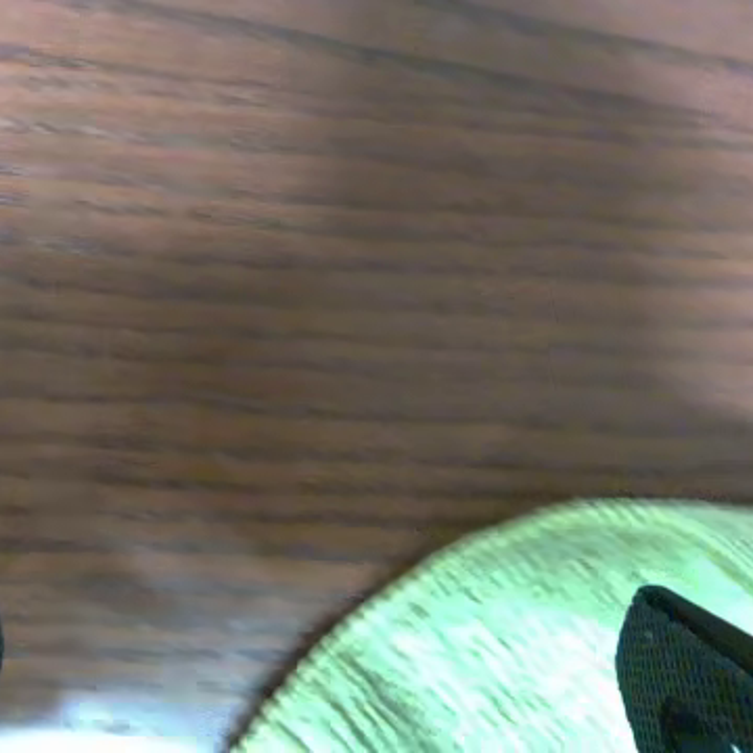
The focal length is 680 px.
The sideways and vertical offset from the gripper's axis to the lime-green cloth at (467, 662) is 0.029 m right and 0.022 m down.
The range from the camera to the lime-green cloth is 0.116 m.
